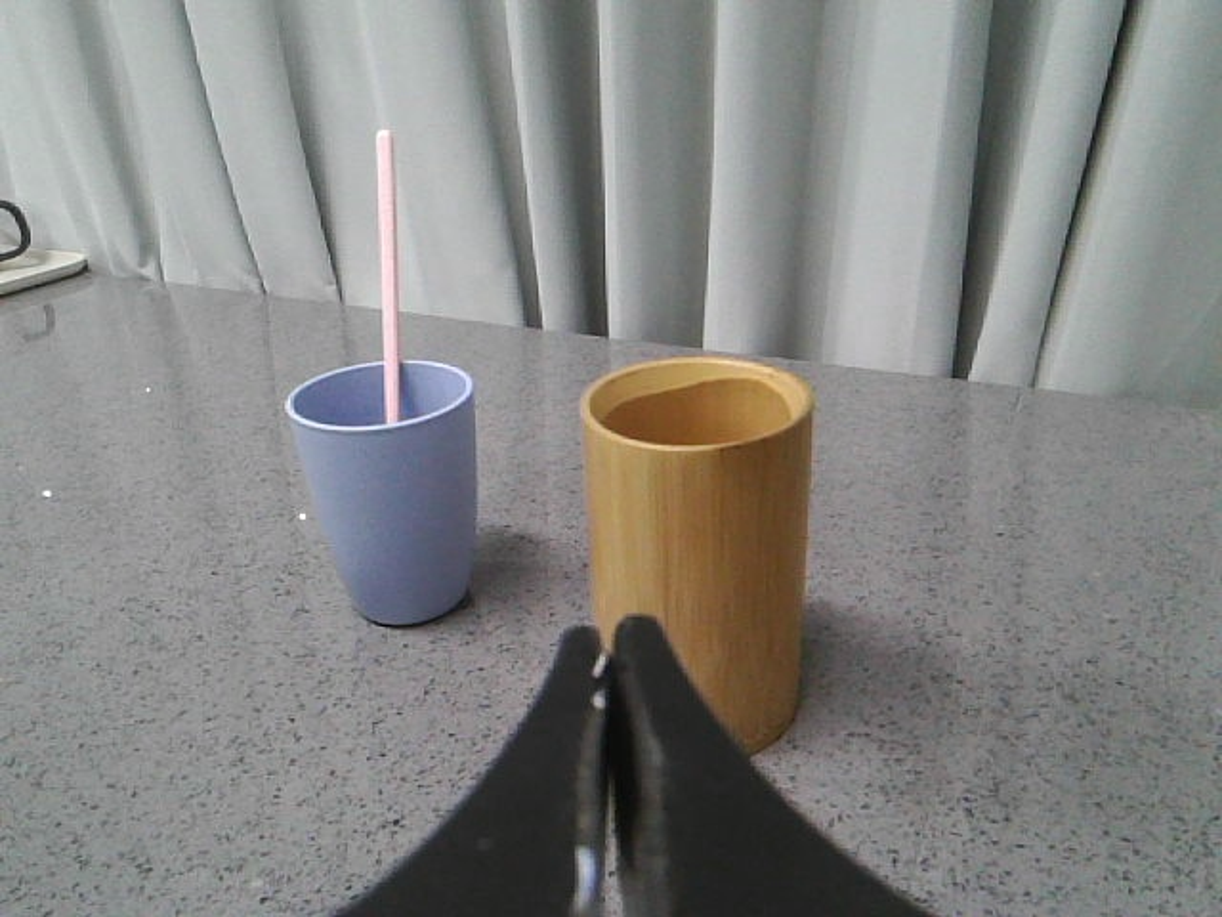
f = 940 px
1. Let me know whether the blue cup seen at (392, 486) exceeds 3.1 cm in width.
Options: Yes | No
Yes
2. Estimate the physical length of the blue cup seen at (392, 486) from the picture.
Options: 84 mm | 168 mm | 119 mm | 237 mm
119 mm
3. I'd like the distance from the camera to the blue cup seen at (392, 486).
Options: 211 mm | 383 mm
383 mm
